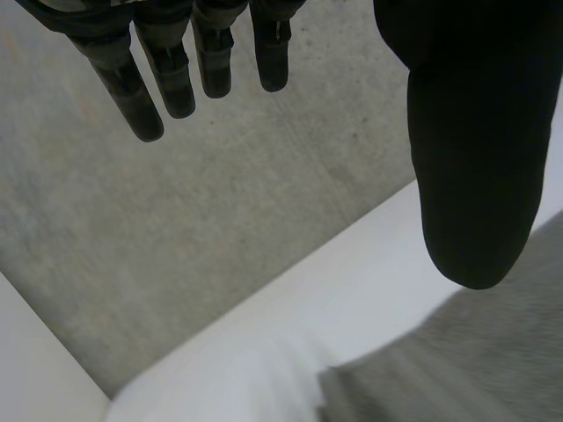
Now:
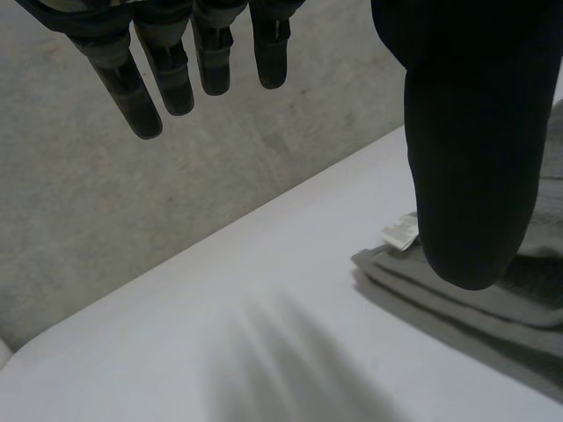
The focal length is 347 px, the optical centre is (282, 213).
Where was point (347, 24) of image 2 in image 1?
out of view
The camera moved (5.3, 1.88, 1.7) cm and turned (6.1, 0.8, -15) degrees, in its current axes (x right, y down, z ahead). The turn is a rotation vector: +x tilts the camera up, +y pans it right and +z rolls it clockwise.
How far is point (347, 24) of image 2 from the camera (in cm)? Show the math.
Same point in image 1: out of view, so can't triangulate
Depth ≈ 73.4 cm
